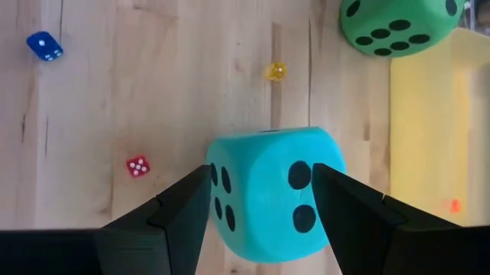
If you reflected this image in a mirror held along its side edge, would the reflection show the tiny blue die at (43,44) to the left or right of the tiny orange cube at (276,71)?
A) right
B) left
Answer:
A) right
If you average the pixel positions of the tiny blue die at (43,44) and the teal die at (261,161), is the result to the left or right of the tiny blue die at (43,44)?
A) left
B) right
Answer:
B) right
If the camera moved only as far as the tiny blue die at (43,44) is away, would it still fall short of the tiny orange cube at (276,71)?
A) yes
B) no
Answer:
A) yes
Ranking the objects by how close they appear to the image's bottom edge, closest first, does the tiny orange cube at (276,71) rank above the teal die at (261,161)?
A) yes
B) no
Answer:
B) no
